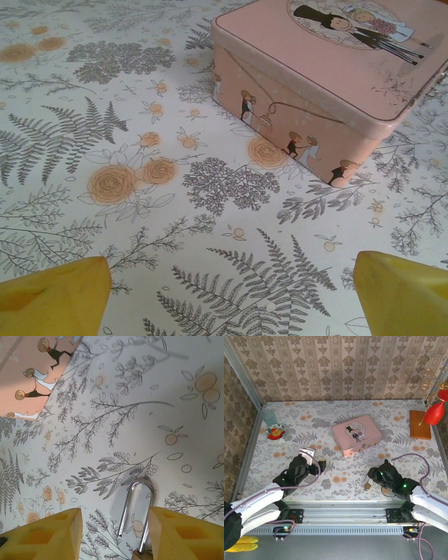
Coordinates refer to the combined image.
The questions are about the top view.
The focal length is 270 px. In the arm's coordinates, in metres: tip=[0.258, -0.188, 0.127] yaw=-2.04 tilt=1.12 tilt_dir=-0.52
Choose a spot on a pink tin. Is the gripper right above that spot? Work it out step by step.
Pink tin: pixel (329, 76)
Where the gripper would land: (216, 322)
Gap right in the picture ≈ 0.080 m
Gap up in the picture ≈ 0.152 m
Picture right, in the arm's axes = (cos(yaw), sin(yaw)) = (cos(-2.04), sin(-2.04)) = (-0.452, -0.892)
Picture up, in the arm's axes = (-sin(yaw), cos(yaw)) = (0.892, -0.452)
Move = gap right × picture right + gap up × picture up = 0.080 × (-0.452, -0.892) + 0.152 × (0.892, -0.452) = (0.099, -0.140) m
Goal = tip + move = (0.258, -0.188) + (0.099, -0.140) = (0.357, -0.328) m
Length of the move = √(0.099² + (-0.140)²) = 0.171 m
Lined up (within 0.02 m)? 0.171 ≥ 0.02, so no
